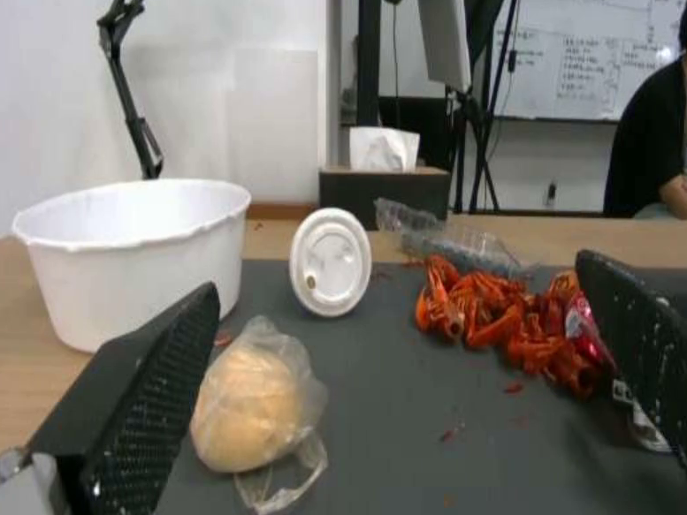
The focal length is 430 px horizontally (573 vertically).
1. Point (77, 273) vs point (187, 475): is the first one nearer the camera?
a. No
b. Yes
a.
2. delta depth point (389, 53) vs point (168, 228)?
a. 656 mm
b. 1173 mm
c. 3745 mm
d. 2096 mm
d.
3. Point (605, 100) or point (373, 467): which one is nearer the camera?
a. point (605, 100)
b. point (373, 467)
b.
